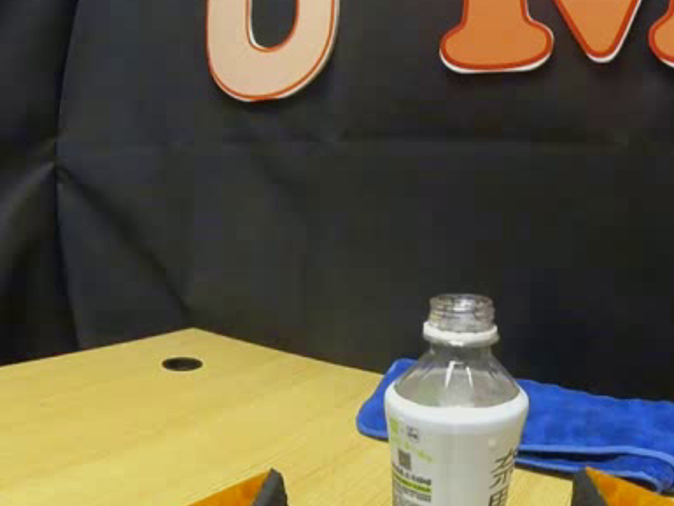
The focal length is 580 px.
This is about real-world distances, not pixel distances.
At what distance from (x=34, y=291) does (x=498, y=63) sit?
0.922 m

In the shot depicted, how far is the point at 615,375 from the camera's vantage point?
1.570 ft

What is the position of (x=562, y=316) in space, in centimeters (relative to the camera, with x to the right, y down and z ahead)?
(21.7, 7.1, 50.8)

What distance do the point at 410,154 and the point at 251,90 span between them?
26.1 centimetres

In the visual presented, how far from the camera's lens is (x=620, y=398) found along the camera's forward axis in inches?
18.64

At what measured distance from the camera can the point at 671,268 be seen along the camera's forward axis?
1.435ft

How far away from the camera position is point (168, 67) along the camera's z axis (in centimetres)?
80.6

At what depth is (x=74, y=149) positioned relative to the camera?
3.178ft

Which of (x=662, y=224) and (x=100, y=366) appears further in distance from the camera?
(x=100, y=366)

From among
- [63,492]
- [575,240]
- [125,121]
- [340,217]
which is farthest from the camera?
[125,121]

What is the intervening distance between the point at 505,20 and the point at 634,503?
1.660ft

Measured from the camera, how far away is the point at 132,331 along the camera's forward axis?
91.9 centimetres

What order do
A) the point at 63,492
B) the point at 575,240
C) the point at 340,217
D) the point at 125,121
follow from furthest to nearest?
the point at 125,121
the point at 340,217
the point at 575,240
the point at 63,492

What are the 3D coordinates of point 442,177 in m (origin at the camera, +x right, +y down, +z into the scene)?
(0.107, -0.088, 0.563)

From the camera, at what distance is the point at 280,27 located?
0.671m

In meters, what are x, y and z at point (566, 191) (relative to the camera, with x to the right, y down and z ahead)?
(0.214, -0.065, 0.490)

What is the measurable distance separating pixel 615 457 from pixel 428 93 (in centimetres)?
43.2

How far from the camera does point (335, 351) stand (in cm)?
68.0

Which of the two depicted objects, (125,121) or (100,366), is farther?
(125,121)

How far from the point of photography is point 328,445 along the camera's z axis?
47.9 cm

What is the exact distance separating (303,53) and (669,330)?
21.21 inches

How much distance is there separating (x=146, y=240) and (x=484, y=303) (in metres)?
0.757

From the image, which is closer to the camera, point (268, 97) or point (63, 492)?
point (63, 492)
